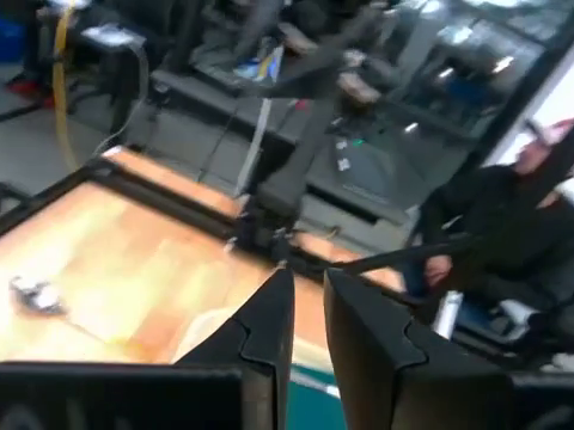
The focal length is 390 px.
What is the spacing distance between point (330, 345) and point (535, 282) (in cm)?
161.2

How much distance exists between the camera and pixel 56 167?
2.167 meters

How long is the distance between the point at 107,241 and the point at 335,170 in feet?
2.351

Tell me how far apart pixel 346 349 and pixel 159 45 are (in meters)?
2.296

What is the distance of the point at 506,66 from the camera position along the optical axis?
334.6 centimetres

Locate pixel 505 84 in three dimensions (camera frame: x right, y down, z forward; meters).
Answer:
(1.840, -1.109, 3.402)

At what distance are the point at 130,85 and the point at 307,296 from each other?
189.7cm

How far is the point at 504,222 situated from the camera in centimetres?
66.9

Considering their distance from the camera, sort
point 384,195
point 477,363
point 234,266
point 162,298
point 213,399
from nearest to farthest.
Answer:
point 213,399
point 477,363
point 162,298
point 234,266
point 384,195

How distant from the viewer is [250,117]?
3.349ft

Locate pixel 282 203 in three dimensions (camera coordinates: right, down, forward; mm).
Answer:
(-9, -20, 708)

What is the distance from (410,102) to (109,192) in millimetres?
3312

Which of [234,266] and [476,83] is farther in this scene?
[476,83]

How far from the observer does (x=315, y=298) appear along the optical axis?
2.449ft

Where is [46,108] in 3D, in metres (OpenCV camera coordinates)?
(-1.746, -0.776, 2.682)

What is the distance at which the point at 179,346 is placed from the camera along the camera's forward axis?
52.0 cm

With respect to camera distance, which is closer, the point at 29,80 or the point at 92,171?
the point at 92,171

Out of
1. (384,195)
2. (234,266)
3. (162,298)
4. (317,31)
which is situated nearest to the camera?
(317,31)

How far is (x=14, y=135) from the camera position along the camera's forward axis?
7.366 ft

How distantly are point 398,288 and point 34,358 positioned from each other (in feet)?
2.360

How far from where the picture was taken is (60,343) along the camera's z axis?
449mm

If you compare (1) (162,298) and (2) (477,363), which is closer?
(2) (477,363)

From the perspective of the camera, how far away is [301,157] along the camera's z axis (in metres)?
0.717
